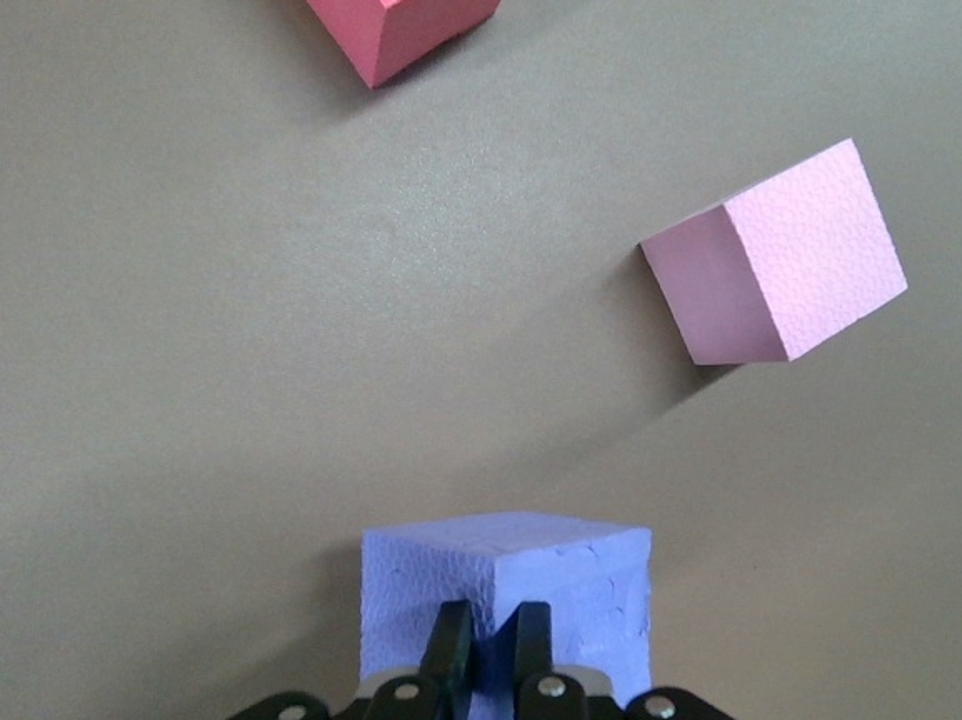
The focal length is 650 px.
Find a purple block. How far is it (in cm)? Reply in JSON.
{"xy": [502, 560], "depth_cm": 15.4}
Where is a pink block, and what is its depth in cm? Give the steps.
Location: (769, 272)
Endpoints: (676, 320), (882, 218)
Span in the image = sqrt((882 - 676)^2 + (320 - 218)^2) = 230 px
Real span ≈ 8.3 cm
Depth = focal length * real span / span in the image = 650 * 8.3 / 230 = 23.5 cm
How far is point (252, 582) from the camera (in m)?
0.229
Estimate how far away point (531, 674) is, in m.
0.125
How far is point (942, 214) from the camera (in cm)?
31.7
